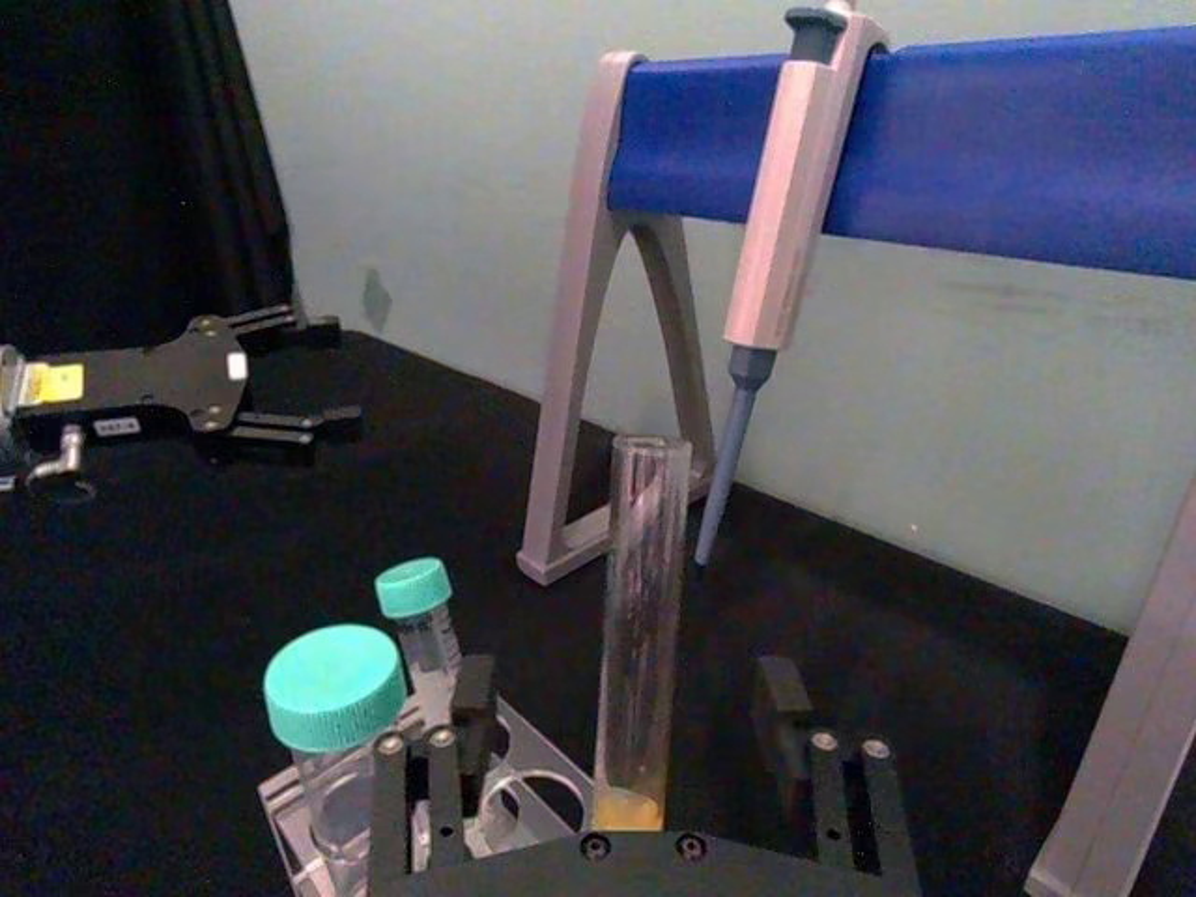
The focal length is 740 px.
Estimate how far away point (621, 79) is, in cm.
34.9
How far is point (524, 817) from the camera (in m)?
0.25
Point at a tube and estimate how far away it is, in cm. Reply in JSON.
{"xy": [640, 580], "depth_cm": 16.7}
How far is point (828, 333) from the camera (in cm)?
43.9
